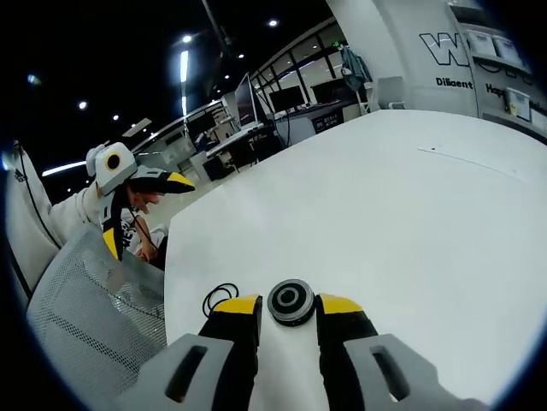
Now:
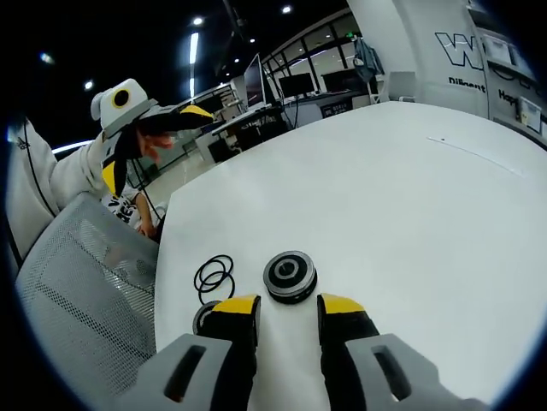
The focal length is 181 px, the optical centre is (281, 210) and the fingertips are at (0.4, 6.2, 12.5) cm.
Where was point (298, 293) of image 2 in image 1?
[299, 317]
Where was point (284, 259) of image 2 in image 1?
[285, 287]
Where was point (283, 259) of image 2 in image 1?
[284, 287]
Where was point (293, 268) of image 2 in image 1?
[294, 296]
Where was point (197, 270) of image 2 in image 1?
[205, 297]
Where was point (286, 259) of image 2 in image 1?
[287, 288]
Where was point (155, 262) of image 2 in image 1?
[161, 290]
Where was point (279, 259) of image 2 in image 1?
[281, 288]
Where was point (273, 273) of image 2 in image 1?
[276, 300]
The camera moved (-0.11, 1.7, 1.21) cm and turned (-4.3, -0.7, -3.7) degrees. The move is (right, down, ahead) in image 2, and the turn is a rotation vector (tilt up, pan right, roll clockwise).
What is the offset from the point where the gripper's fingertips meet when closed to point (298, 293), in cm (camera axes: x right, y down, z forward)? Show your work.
Same point in image 1: (299, 317)
Lens distortion: too large to triangulate
Depth by eye ≈ 12.0 cm
Right of the camera ≈ 1.2 cm
Down from the camera ≈ 5.9 cm
From the fingertips = (right, down, depth) − fingertips = (1.2, 5.9, 12.0) − (0.4, 6.2, 12.5) = (0.8, -0.3, -0.5) cm
Between the fingers? yes
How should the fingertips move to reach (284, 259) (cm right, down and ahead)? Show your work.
Same point in image 1: (285, 287)
Lens distortion: too large to triangulate
Depth by eye ≈ 14.3 cm
Right of the camera = (x − centre x) × depth / focal length = (284 − 281) × 14.3 / 181 = 0.2 cm
Down from the camera = (y − centre y) × depth / focal length = (259 − 210) × 14.3 / 181 = 3.9 cm
From the fingertips = (right, down, depth) − fingertips = (0.2, 3.9, 14.3) − (0.4, 6.2, 12.5) = (-0.2, -2.3, 1.8) cm
Between the fingers? no
